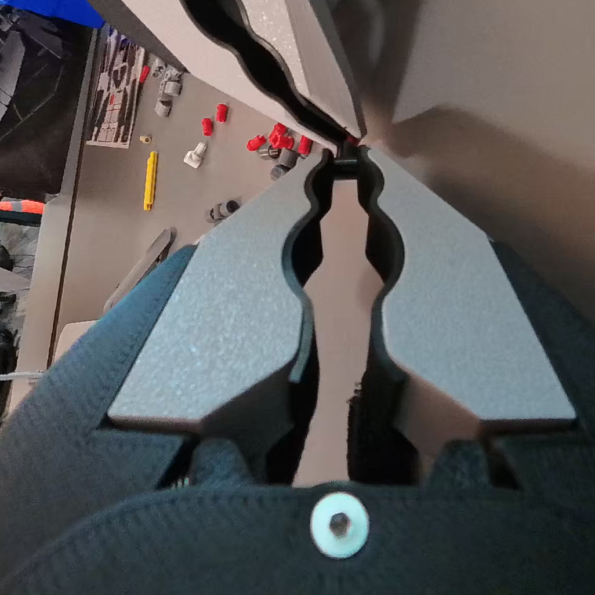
Figure out the depth difference between pixel column 31, row 298 and the closer pixel column 377, row 86
Report lengths in centimeters. Round it. Format: JSON
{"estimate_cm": 48}
Figure out the depth difference between pixel column 312, row 296 and the closer pixel column 412, row 417
Report lengths in centimeters. Round it. Format: JSON
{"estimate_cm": 11}
Figure out the depth difference between the yellow rod at pixel column 151, row 178 and the closer pixel column 90, row 397
Report lengths in centimeters. Round it. Format: JSON
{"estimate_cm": 26}
Figure out the depth difference between pixel column 40, row 24 and the closer pixel column 194, row 273
Report lengths in centimeters. Round it. Format: JSON
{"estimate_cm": 45}
How far off is the yellow rod at pixel column 151, row 178 from pixel column 312, row 296? Report lengths in centimeters. Round it. Format: JSON
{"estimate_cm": 20}
If you stretched a string from pixel column 90, row 397 straight to pixel column 31, row 298, how long would it be? Report lengths in centimeters. Round it. Format: JSON
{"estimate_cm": 64}
